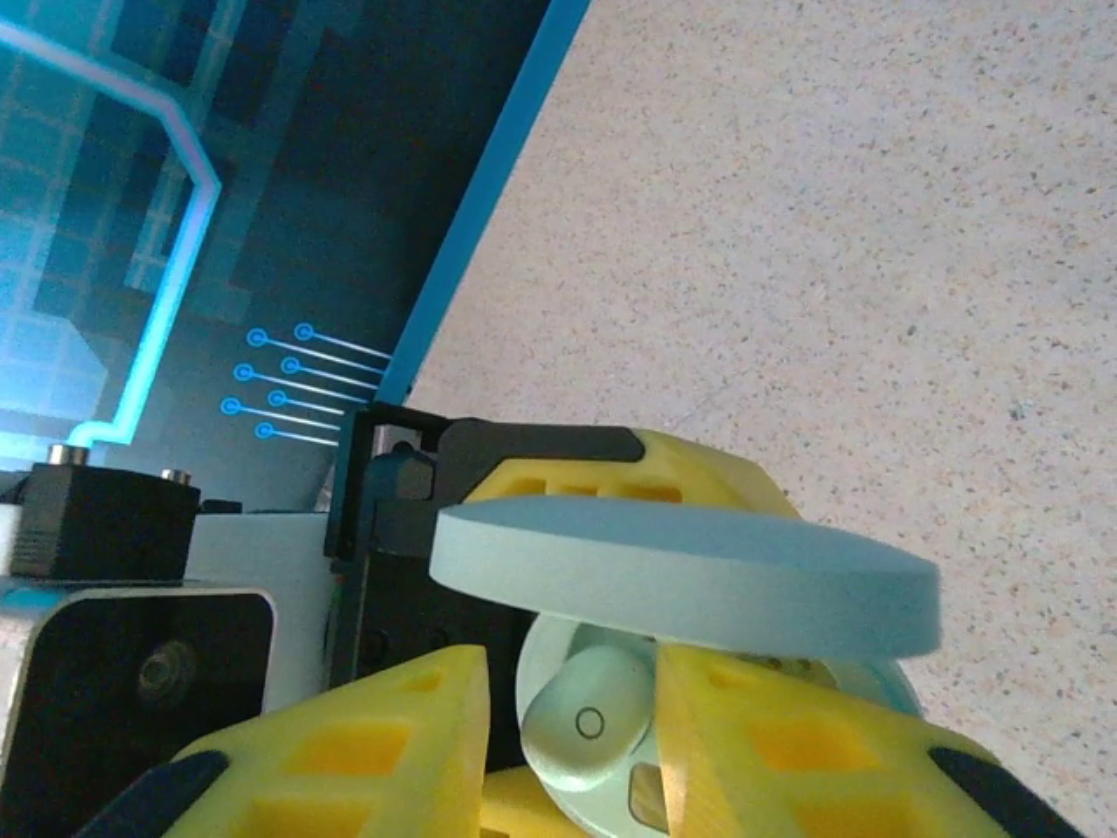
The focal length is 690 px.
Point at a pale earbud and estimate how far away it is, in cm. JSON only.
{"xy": [587, 720], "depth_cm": 9.8}
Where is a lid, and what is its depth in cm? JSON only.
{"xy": [726, 580], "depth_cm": 6.9}
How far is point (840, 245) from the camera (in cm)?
38.1
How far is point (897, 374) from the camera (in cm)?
34.6
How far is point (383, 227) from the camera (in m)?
0.66
